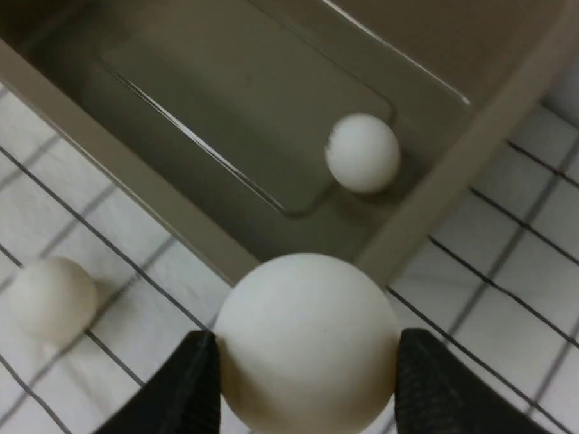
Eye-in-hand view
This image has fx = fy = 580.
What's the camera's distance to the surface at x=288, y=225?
Approx. 12.8 inches.

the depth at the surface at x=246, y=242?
Approx. 12.6 inches.

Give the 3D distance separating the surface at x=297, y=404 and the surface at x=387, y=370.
Approx. 0.7 inches.

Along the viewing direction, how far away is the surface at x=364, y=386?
Approx. 4.2 inches.

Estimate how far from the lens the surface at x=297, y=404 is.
Approx. 4.2 inches.

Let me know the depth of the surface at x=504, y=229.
Approx. 12.9 inches.

